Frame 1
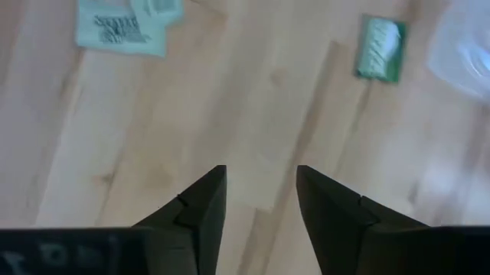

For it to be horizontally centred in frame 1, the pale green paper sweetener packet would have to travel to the right.
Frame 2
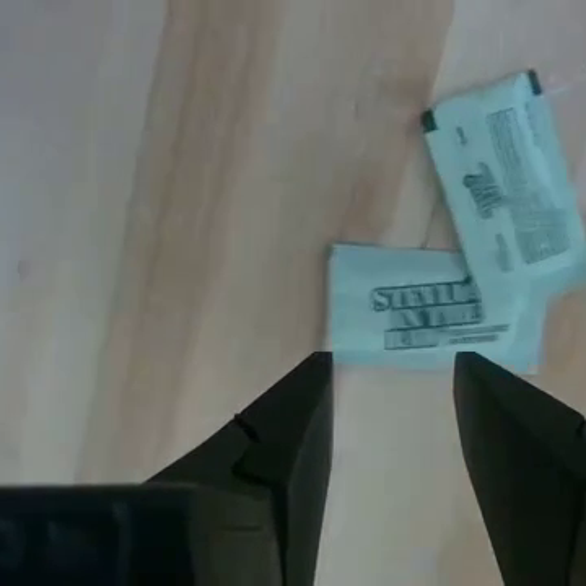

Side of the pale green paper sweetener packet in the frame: right.
